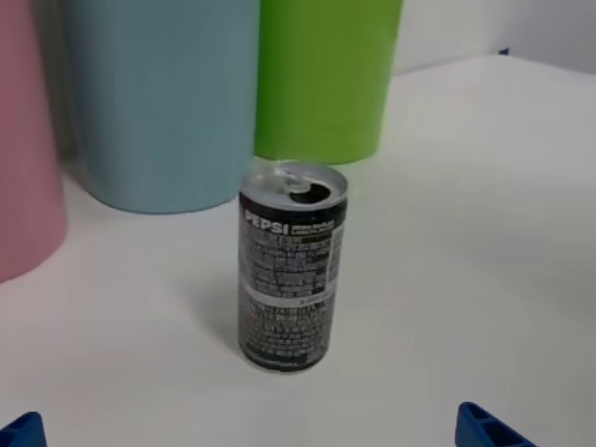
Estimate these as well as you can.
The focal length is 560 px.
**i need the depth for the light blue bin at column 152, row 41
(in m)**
Looks like 0.369 meters.

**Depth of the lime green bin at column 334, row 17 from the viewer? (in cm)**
About 45.2 centimeters from the camera.

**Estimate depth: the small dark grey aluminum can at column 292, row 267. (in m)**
Maybe 0.262 meters.

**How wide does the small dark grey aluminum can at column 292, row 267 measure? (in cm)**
5.0 centimeters or so.

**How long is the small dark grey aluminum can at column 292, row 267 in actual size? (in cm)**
11.1 centimeters.

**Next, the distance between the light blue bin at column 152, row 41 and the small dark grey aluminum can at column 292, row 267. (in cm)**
It comes to 20.4 centimeters.

